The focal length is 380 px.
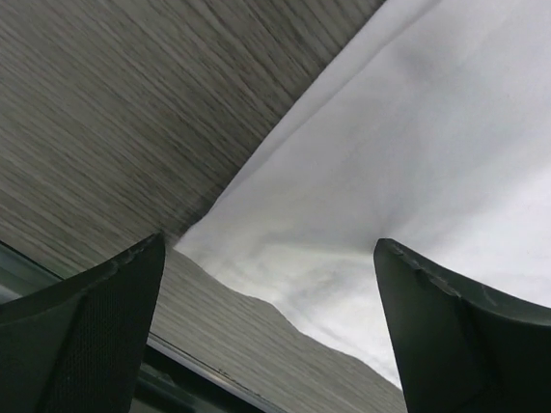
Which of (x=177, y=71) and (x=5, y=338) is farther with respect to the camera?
(x=177, y=71)

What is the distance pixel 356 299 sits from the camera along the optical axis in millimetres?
174

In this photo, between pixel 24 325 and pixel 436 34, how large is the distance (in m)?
0.133

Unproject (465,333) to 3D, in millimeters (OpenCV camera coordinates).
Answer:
(39, 26, 78)

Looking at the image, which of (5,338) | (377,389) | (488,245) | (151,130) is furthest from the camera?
(377,389)

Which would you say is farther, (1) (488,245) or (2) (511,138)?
(1) (488,245)

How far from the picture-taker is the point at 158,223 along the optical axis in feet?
0.488

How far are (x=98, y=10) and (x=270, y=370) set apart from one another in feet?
0.570

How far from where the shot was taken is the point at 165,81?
0.400ft

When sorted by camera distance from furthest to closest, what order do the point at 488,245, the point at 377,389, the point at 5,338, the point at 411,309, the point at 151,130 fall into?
the point at 377,389 > the point at 488,245 > the point at 151,130 > the point at 411,309 > the point at 5,338

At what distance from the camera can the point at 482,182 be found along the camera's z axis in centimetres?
14.6

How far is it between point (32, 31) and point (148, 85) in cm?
3.6

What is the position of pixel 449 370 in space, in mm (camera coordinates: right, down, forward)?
(39, 37, 84)

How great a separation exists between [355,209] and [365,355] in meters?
0.088

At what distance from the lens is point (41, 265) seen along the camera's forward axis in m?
0.156

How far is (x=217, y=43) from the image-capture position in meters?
0.117

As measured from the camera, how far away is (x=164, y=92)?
4.87 inches

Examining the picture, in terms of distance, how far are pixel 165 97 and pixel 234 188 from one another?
0.132ft

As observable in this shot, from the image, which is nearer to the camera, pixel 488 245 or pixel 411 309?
pixel 411 309

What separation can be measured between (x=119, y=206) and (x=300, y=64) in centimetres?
8.4

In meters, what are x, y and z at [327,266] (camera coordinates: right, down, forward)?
(0.022, 0.026, 0.164)

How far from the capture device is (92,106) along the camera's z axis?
0.125 metres

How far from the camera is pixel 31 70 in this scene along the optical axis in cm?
11.8
